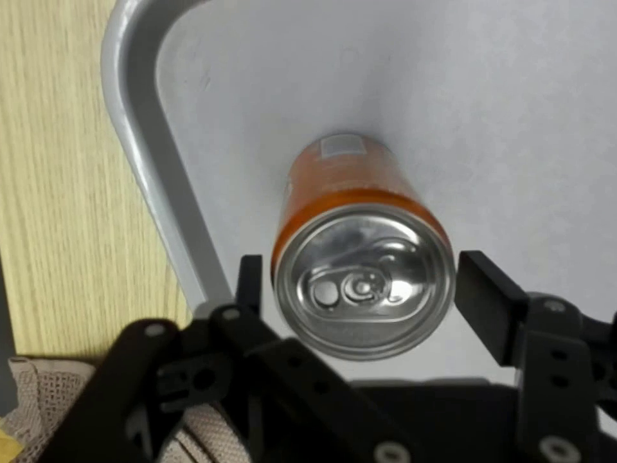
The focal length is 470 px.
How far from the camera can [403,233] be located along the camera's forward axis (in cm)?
14.6

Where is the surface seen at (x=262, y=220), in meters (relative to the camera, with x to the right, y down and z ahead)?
(-0.024, -0.006, 0.245)

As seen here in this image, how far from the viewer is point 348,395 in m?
0.082

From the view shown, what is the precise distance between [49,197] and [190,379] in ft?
0.603

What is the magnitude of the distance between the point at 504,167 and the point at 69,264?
0.237 meters

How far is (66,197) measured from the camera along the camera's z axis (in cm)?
24.3

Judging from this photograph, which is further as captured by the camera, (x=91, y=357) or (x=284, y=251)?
(x=91, y=357)

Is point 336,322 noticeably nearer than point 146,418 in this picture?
No

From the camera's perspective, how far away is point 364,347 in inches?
6.19

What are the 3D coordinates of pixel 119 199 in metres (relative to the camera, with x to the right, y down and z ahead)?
(-0.101, -0.017, 0.243)

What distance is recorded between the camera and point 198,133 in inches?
8.98

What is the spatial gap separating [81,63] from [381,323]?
184mm

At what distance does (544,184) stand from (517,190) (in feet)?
0.042

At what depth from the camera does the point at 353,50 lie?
214 mm

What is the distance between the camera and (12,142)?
23.2 cm

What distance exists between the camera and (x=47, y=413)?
0.933ft

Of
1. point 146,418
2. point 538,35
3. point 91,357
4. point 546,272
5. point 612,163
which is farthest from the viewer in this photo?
point 91,357

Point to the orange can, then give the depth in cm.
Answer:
(364, 282), 15.0 cm
